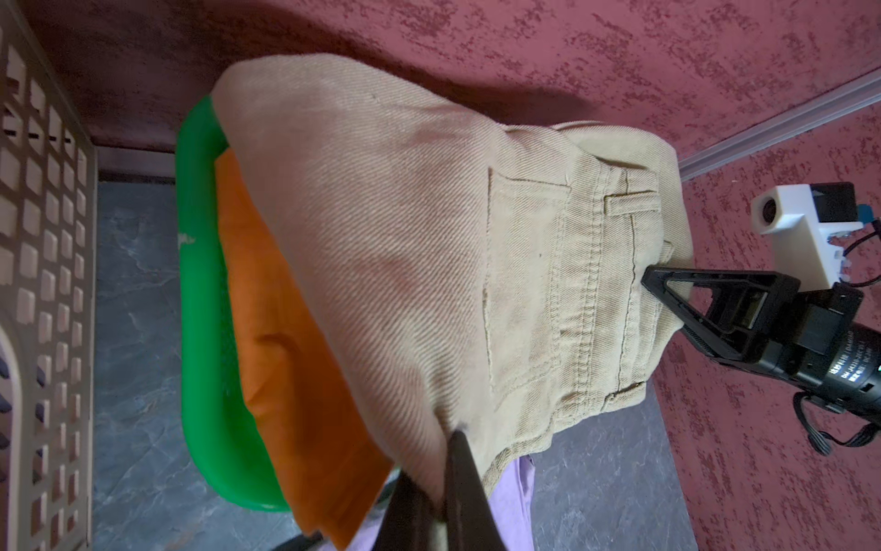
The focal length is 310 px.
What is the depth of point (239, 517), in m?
0.24
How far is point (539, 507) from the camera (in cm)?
40.0
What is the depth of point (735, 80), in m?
0.36
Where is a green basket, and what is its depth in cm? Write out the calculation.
Location: (227, 450)
Endpoints: (179, 132), (242, 506)
Size in pixels = √((242 − 179)² + (506 − 132)²) = 379 px
True size ≈ 20.5 cm
Distance = focal length × true size ÷ size in pixels = 310 × 20.5 ÷ 379 = 16.8 cm
